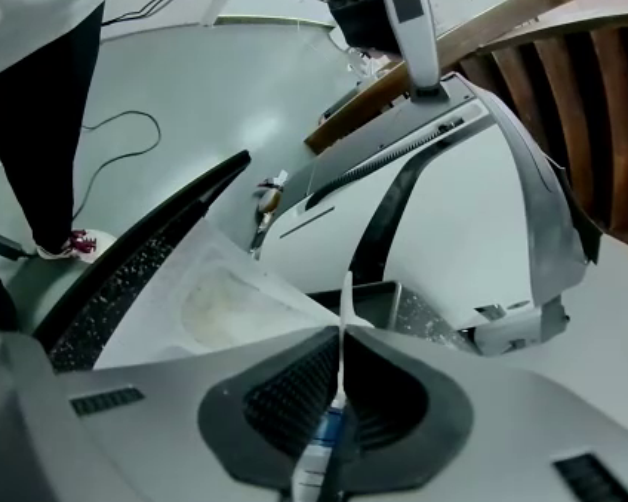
**Need to know how much deeper the spot at (490, 290) is than the shallow white tray at (211, 296). No need to be exact.**
Roughly 21 centimetres.

**How far is the spot at (138, 166) from where the picture was taken? No need to be exact.**
Roughly 75 centimetres.

**How far would I have to move to get from the spot at (440, 339) to the shallow white tray at (211, 296) in a straight line? No need to be exact.**
Roughly 21 centimetres.

**What's the z-distance of the spot at (240, 273) from the camera? No need to be exact.**
Roughly 15 centimetres.

**How far away from the viewer does the spot at (485, 85) sit? No need to be exact.**
Roughly 90 centimetres.

**Give me the direct distance from the spot at (485, 85) to the spot at (174, 255). No need to be exact.**
Roughly 170 centimetres.

**Which of the spot at (542, 131) and the spot at (174, 255) is the camera farther from?**
The spot at (542, 131).

**Does the spot at (440, 339) sit beyond the 36 centimetres mark from the camera?**
No.

